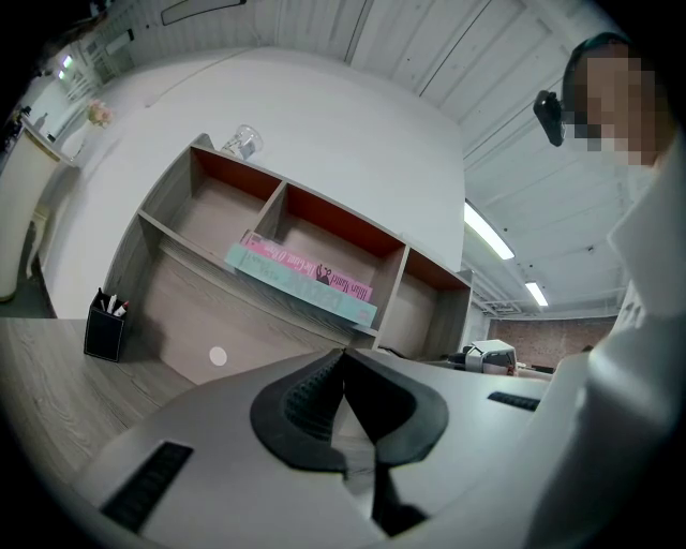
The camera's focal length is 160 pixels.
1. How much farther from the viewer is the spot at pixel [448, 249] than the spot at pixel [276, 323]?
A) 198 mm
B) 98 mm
A)
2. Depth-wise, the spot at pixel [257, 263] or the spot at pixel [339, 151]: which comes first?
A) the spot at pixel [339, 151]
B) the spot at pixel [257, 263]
B)
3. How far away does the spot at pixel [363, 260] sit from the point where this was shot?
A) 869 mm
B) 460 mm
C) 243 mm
B)
